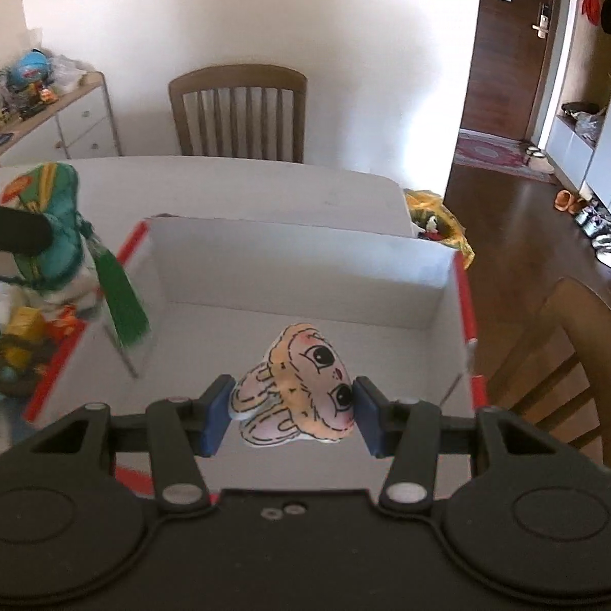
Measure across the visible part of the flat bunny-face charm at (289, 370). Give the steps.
Real span ≈ 4.3 cm
Endpoints: (286, 326), (294, 441)
Span in pixels = √((294 - 286)² + (441 - 326)²) = 115 px
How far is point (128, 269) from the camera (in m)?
0.30
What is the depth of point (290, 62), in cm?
106.6
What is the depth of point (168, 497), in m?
0.06
